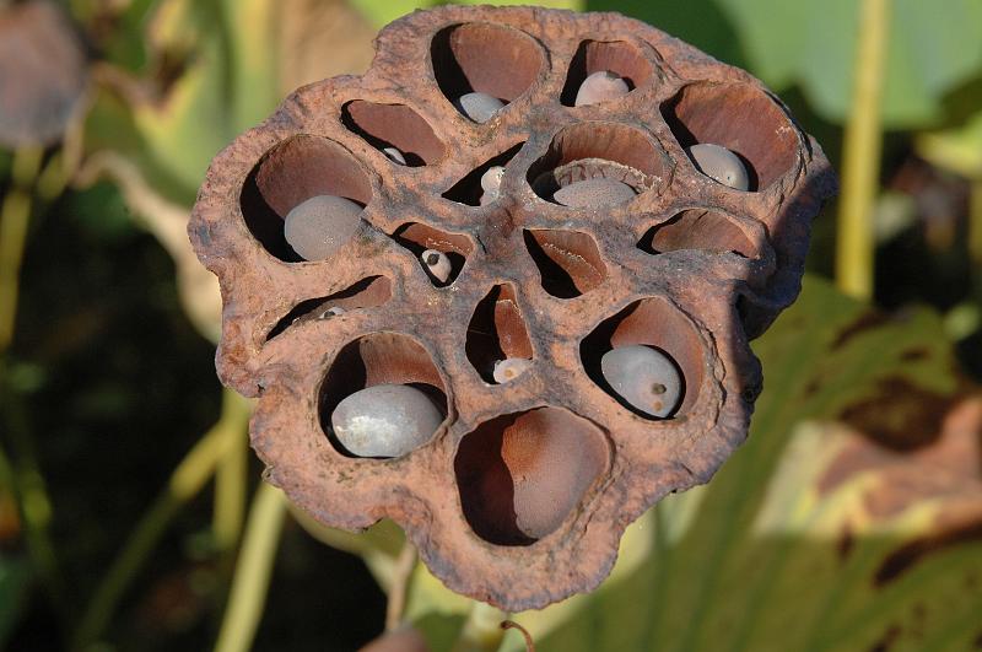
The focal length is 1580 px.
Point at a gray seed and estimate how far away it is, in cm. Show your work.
Pixel: (386, 420)
Edge pixels: (332, 426), (442, 415)
Apparent size = sqrt((442 - 332)^2 + (426 - 415)^2) = 111 px
True size: about 1.5 cm
Depth = focal length * true size / apparent size = 1580 * 1.5 / 111 = 21.4 cm
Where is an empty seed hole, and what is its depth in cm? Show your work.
Pixel: (527, 473)
Edge pixels: (464, 515), (597, 427)
Apparent size = sqrt((597 - 464)^2 + (515 - 427)^2) = 159 px
True size: about 2.2 cm
Depth = focal length * true size / apparent size = 1580 * 2.2 / 159 = 21.9 cm
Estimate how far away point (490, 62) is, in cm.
24.6
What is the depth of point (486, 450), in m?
0.22
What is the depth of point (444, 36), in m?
0.24
